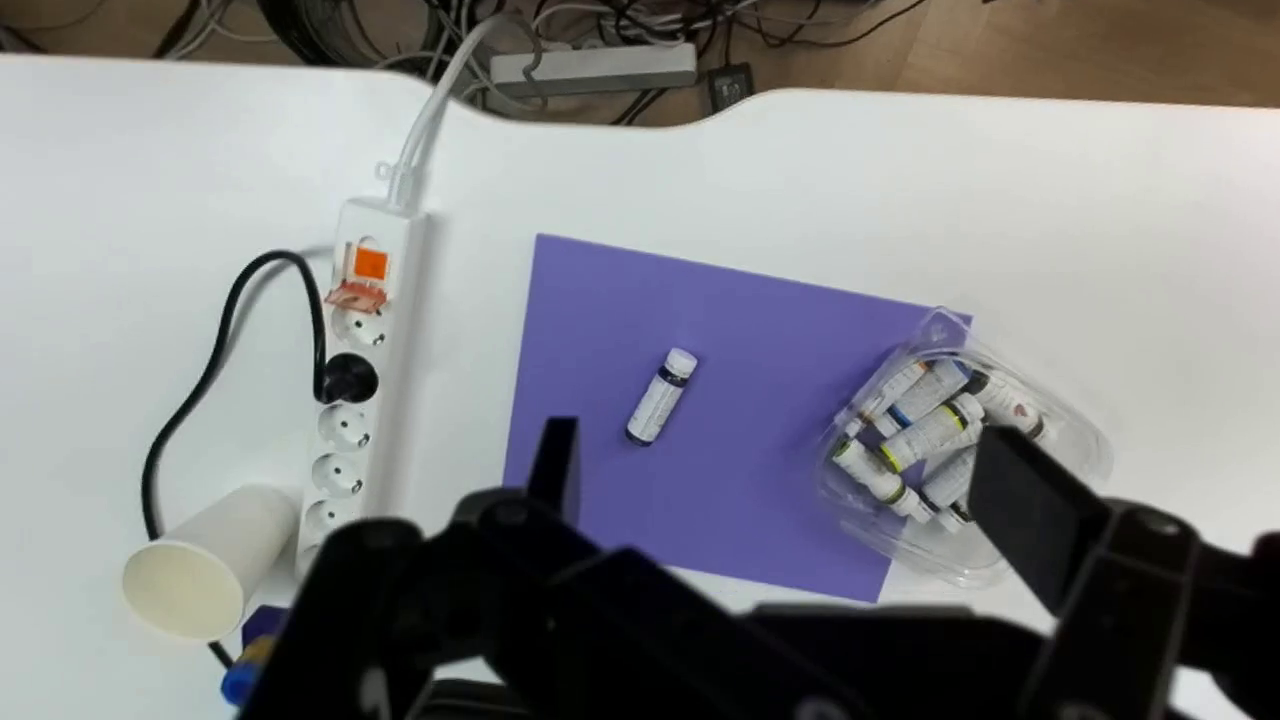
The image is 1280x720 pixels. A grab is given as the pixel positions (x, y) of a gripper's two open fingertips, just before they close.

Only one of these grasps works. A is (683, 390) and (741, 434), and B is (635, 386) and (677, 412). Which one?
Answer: B

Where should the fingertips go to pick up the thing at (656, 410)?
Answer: [[635, 379], [686, 405]]

